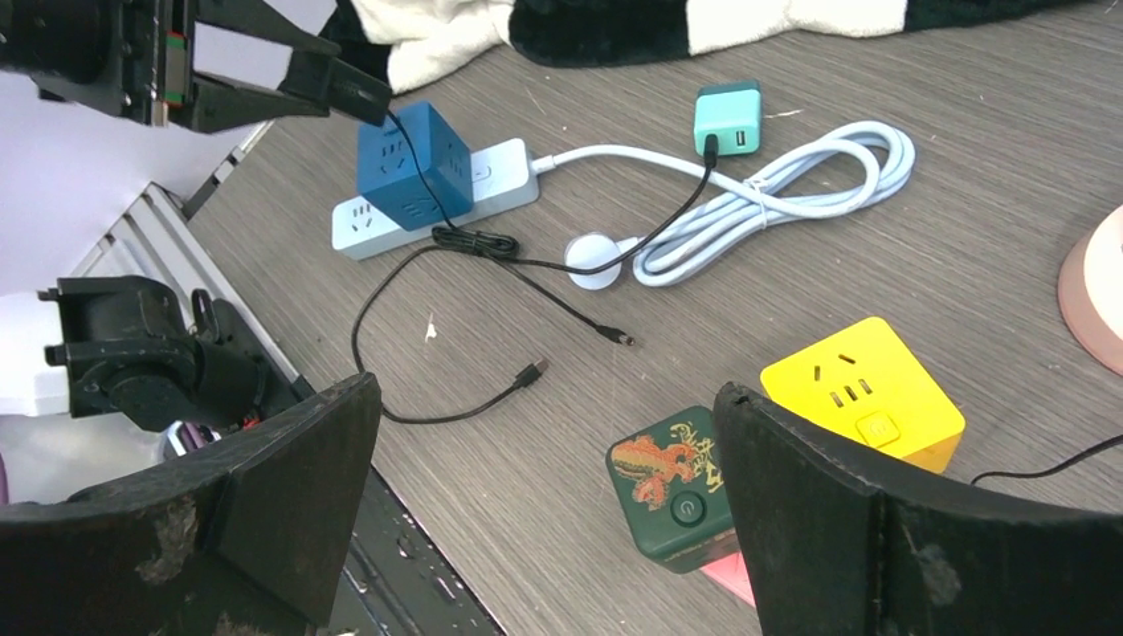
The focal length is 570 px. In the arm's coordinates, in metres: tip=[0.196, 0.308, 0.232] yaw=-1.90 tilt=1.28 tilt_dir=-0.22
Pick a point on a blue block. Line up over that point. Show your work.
Blue block: at (387, 179)
Going straight down, the gripper lands at: (645, 464)
Offset right in the image ≈ -0.159 m
Offset up in the image ≈ 0.192 m
Image right, in the arm's axes = (cos(yaw), sin(yaw)) = (cos(-1.90), sin(-1.90)) = (-0.323, -0.946)
Image up, in the arm's axes = (-sin(yaw), cos(yaw)) = (0.946, -0.323)
Move = offset right * image right + offset up * image up = -0.159 * (-0.323, -0.946) + 0.192 * (0.946, -0.323) = (0.233, 0.088) m
Goal = tip + move = (0.196, 0.308) + (0.233, 0.088) = (0.429, 0.396) m
Distance to move = sqrt(0.233^2 + 0.088^2) = 0.249 m
Lined up before moving (within 0.02 m)? 0.249 >= 0.02, so no
